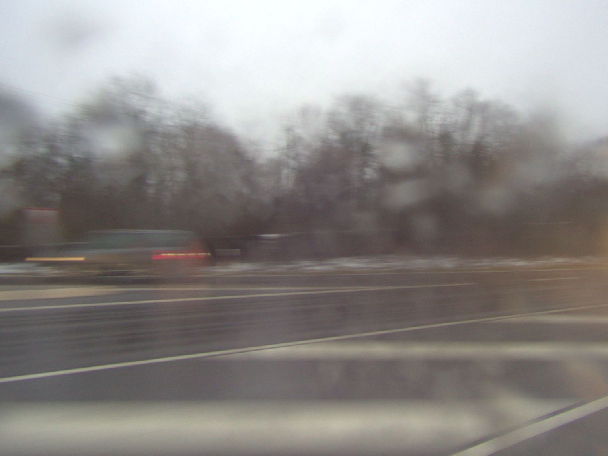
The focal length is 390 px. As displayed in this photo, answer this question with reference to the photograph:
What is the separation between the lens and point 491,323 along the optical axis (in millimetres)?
6897

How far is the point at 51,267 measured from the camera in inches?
799

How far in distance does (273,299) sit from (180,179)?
46.0 ft

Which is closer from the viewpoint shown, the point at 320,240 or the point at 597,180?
the point at 320,240

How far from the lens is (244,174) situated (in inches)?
834

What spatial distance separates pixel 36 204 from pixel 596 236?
34069 mm

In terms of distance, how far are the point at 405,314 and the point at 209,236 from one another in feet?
39.1

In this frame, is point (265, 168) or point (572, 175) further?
point (572, 175)

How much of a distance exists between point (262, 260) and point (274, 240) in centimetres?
220

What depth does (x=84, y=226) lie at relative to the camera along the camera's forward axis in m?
21.5

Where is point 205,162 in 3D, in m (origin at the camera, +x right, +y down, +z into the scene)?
(-5.12, -3.30, 20.69)

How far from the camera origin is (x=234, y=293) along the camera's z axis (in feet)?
31.3

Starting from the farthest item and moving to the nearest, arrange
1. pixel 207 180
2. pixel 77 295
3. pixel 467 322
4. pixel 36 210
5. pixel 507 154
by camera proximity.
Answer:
pixel 507 154 > pixel 207 180 > pixel 36 210 > pixel 77 295 > pixel 467 322

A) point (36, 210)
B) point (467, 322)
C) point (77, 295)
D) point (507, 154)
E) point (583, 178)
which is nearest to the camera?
point (467, 322)

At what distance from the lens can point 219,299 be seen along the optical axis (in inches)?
349

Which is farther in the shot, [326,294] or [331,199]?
[331,199]

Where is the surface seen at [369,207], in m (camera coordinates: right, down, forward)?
(3.83, -1.14, 22.91)

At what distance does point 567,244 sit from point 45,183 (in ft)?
100

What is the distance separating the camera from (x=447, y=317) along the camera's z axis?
7.17 m

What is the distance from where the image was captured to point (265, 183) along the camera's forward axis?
21.3 meters

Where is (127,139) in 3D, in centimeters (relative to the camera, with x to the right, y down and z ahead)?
(-1510, -727, 3424)

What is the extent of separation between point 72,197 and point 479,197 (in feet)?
77.0

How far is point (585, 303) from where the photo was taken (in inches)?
344
